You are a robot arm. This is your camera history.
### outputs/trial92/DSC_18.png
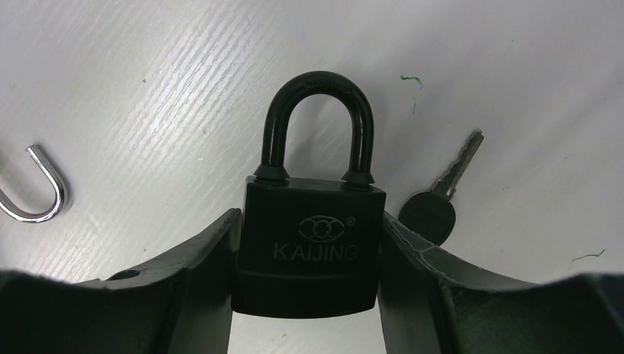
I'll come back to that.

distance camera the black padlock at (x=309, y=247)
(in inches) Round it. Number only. 4
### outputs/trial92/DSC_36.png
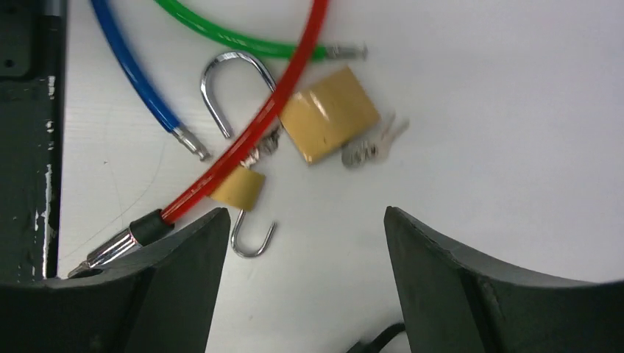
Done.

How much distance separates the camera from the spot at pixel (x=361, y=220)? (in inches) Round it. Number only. 10
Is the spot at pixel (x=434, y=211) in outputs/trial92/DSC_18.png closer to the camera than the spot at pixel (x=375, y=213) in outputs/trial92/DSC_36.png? yes
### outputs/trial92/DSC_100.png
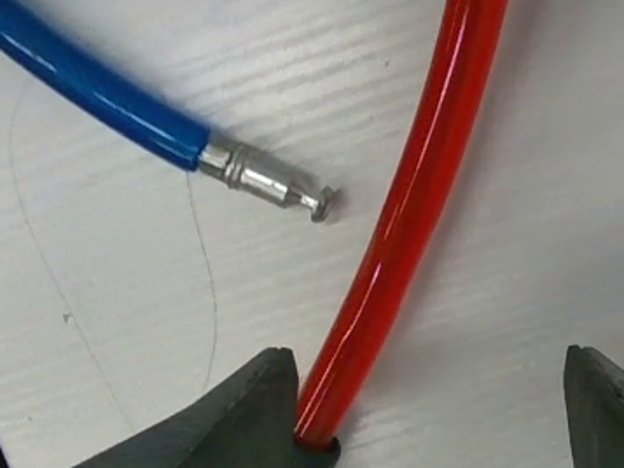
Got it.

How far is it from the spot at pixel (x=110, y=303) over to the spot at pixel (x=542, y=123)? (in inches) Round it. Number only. 5
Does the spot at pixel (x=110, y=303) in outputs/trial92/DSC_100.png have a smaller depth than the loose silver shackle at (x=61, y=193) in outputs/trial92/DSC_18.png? no
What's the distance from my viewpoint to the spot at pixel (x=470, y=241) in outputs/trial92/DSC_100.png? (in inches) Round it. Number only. 7
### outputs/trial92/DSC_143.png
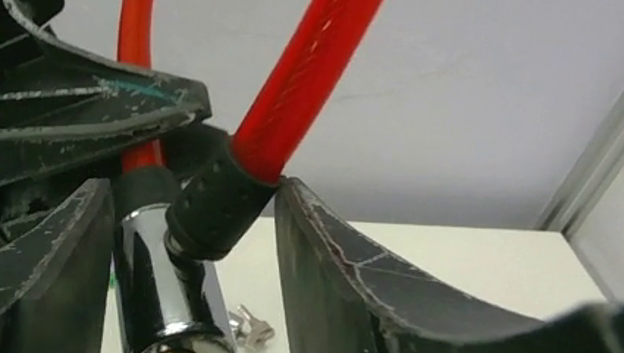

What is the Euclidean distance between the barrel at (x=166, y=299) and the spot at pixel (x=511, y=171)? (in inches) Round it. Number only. 28
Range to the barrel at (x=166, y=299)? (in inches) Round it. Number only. 5
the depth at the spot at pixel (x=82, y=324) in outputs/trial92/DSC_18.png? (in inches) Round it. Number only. 2
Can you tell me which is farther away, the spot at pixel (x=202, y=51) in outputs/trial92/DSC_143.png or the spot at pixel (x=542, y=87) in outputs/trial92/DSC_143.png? spot at pixel (x=542, y=87) in outputs/trial92/DSC_143.png
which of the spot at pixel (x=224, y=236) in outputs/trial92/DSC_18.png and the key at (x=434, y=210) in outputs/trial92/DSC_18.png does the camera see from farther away key at (x=434, y=210) in outputs/trial92/DSC_18.png
